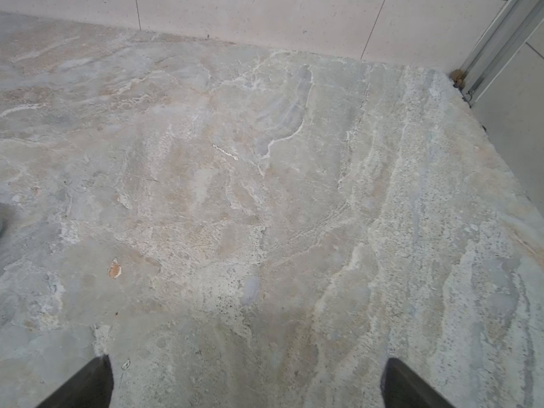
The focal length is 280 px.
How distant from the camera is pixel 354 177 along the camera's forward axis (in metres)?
0.257

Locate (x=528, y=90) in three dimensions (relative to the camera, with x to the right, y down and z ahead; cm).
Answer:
(25.7, -10.7, 32.2)

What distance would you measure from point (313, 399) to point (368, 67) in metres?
0.375

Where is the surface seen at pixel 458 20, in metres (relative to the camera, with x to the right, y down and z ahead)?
(0.222, -0.207, 0.378)

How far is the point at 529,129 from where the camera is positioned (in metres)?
0.311

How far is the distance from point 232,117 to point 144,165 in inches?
3.95

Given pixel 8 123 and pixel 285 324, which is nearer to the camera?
pixel 285 324

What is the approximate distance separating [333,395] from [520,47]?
38.6cm

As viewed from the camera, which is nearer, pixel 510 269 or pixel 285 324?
pixel 285 324

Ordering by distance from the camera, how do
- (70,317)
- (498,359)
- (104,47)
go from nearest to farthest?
(70,317) → (498,359) → (104,47)

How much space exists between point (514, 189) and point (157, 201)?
0.329m

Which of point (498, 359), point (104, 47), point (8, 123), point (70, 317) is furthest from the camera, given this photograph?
point (104, 47)

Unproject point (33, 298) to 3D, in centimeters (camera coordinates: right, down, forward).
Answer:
(-14.1, 5.2, 14.5)

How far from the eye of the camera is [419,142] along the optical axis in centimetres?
30.8

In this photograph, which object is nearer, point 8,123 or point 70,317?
point 70,317

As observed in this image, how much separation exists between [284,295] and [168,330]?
0.074m

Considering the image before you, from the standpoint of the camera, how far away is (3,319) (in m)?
0.135

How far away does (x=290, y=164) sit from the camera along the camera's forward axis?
0.827 ft

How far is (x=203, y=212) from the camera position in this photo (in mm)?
204

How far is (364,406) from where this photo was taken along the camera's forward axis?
151mm

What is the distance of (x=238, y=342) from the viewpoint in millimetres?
156

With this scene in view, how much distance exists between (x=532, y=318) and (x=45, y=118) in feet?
1.340

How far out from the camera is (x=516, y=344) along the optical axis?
19.3 cm
